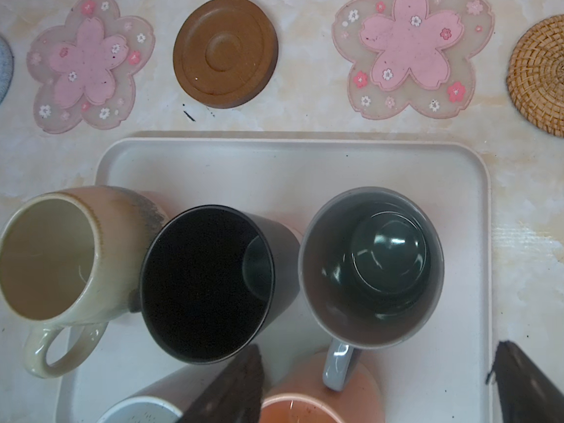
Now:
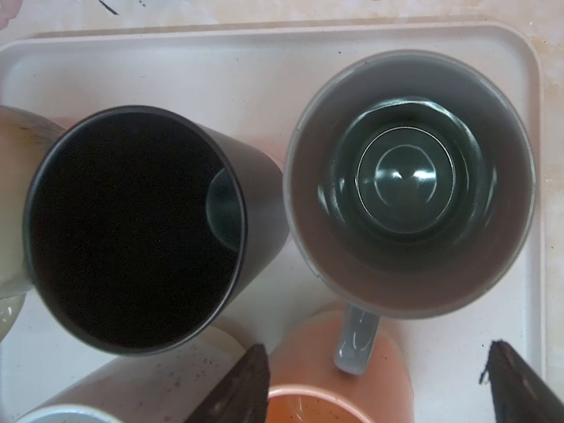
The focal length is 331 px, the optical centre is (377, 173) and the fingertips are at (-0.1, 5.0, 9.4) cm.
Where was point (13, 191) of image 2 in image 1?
[125, 248]
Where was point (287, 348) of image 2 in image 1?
[292, 373]
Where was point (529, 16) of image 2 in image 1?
[484, 136]
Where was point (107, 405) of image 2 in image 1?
[173, 399]
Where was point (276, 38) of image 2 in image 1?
[303, 144]
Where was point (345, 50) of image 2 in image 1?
[351, 155]
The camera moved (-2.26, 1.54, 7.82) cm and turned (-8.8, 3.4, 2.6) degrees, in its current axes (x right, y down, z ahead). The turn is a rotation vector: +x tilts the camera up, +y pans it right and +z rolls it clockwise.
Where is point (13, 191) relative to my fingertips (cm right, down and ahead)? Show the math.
Same point in image 1: (125, 248)
Lens distortion: small
With the camera's turn undone = (125, 248) rotated by (8.8, -3.4, -2.6) degrees = (102, 210)
Shift in x = 102 - 13 = 89 px
Pixels from centre = 102 - 377 = -275 px
Depth = (focal length × move right - pixels from centre × move ahead) / shift = (331 × (-2.26) - (-275) × 7.82) / 89 = (-748.06 - (-2150.5)) / 89 = 1402.44 / 89 = 15.8 cm
Right of the camera = (x - centre x) × depth / focal length = (13 - 377) × 15.8 / 331 = -17.4 cm
Down from the camera = (y - centre y) × depth / focal length = (191 - 173) × 15.8 / 331 = 0.9 cm
From the fingertips = (right, down, depth) - fingertips = (-17.4, 0.9, 15.8) - (-0.1, 5.0, 9.4) = (-17.3, -4.1, 6.4) cm
Between the fingers? no
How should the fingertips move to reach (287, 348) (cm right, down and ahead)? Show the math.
Same point in image 1: (292, 373)
Lens distortion: small, but non-square pixels can throw off triangulation
Depth ≈ 16.3 cm
Right of the camera ≈ -4.5 cm
Down from the camera ≈ 8.1 cm
From the fingertips = (right, down, depth) - fingertips = (-4.5, 8.1, 16.3) - (-0.1, 5.0, 9.4) = (-4.4, 3.1, 6.9) cm
Between the fingers? no
